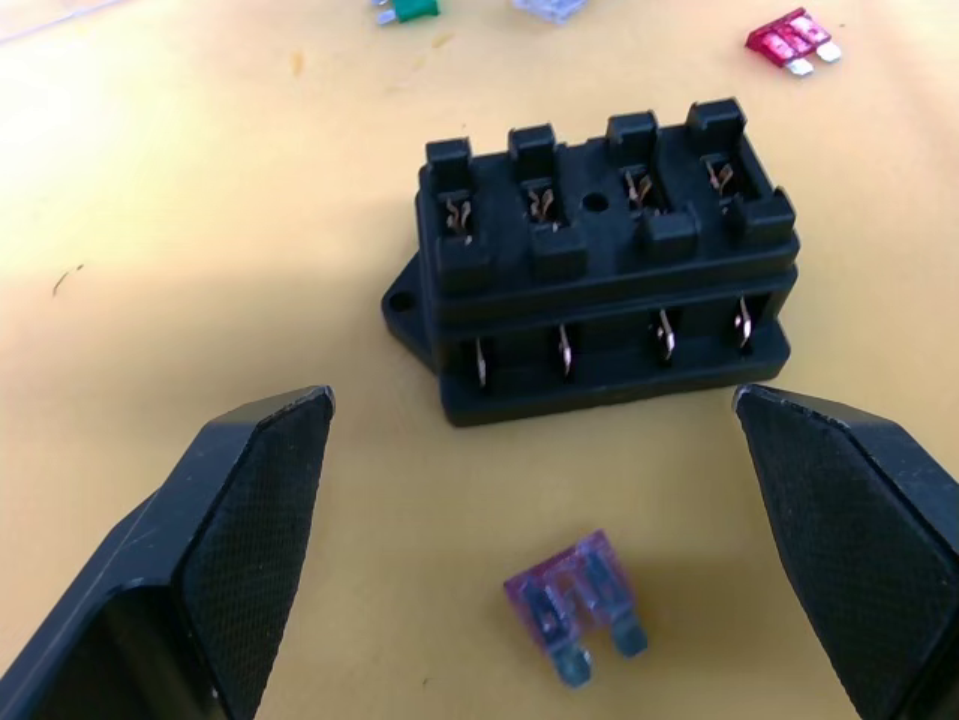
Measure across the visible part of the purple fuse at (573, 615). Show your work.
Actual span ≈ 1.7 cm
Endpoints: (533, 638), (628, 586)
Apparent span = √((628 − 533)² + (638 − 586)²) = 108 px
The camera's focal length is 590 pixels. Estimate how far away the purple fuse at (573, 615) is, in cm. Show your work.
Depth = focal length × actual span ÷ apparent span = 590 × 1.7 ÷ 108 = 9.3 cm
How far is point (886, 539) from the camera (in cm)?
6.4
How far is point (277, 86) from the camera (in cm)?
17.3
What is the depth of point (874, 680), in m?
0.067
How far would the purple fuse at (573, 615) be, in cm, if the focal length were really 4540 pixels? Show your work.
Depth = focal length × actual span ÷ apparent span = 4540 × 1.7 ÷ 108 = 71.5 cm
